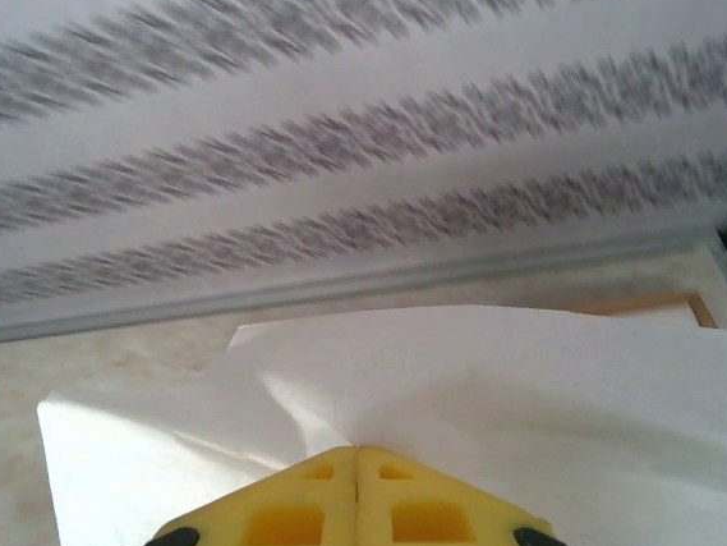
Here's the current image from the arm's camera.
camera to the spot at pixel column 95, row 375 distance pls Around 66.9 cm.
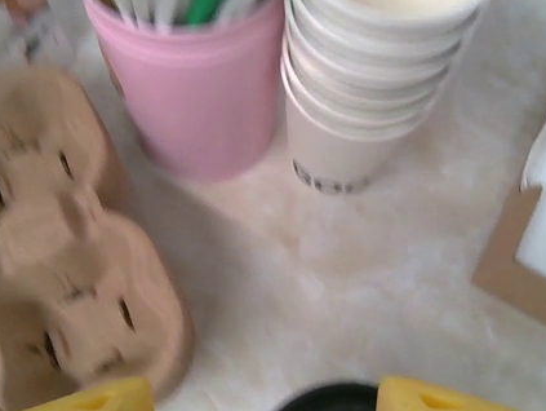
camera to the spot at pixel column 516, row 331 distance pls Around 33.9 cm.
